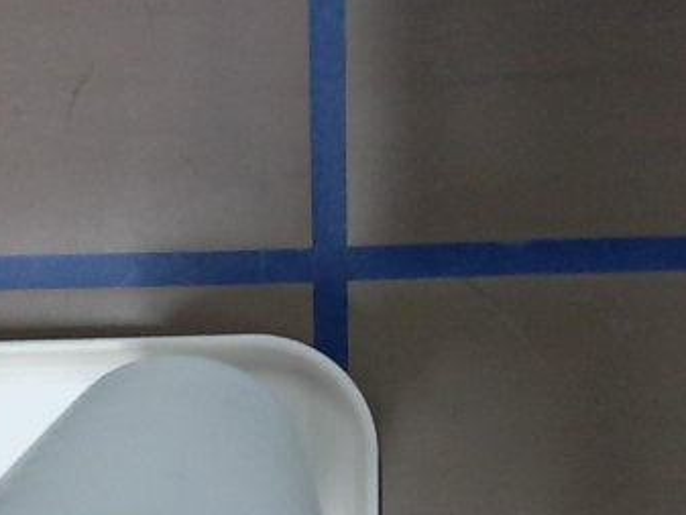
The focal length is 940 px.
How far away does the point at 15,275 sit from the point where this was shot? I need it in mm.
267 millimetres
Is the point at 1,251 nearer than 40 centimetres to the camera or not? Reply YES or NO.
YES
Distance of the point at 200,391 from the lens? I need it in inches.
7.4 inches
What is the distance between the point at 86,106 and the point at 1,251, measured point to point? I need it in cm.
4.8 centimetres
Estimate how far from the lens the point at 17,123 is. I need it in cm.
26.3 centimetres
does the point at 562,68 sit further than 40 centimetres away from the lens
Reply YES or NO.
NO
